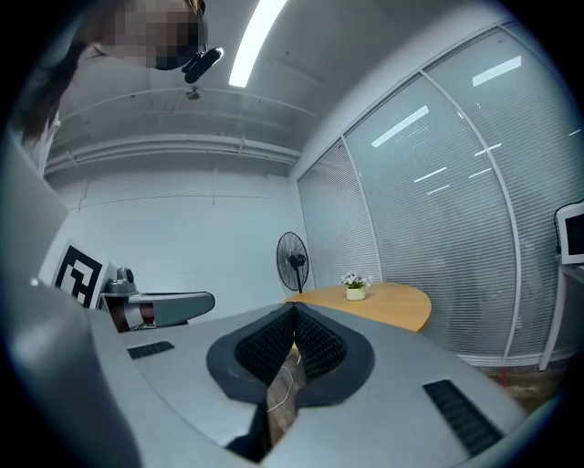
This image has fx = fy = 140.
Do you have the table in sight? Yes
In terms of distance to the camera, which is greater: point (208, 295) or point (370, 124)? Point (370, 124)
